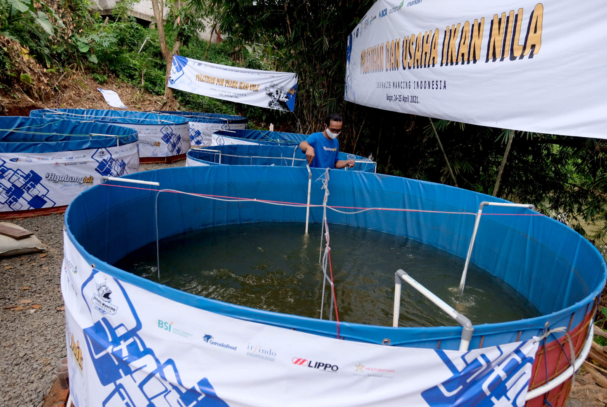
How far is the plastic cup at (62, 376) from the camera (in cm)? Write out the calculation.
Endpoints: (61, 365), (63, 388)
Actual span ≈ 18.2 cm
Span in the image = √((63 - 61)² + (388 - 365)²) = 23 px
Focal length ≈ 380 px
Distance = focal length · actual span / span in the image = 380 · 18.2 / 23 = 300.7 cm
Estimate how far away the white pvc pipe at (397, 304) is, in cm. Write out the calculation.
Endpoints: (398, 276), (395, 327)
Actual span ≈ 30.3 cm
Span in the image = √((398 - 395)² + (327 - 276)²) = 51 px
Distance = focal length · actual span / span in the image = 380 · 30.3 / 51 = 225.8 cm
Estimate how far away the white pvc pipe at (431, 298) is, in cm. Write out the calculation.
Endpoints: (402, 274), (457, 316)
Actual span ≈ 38.8 cm
Span in the image = √((457 - 402)² + (316 - 274)²) = 69 px
Distance = focal length · actual span / span in the image = 380 · 38.8 / 69 = 213.7 cm
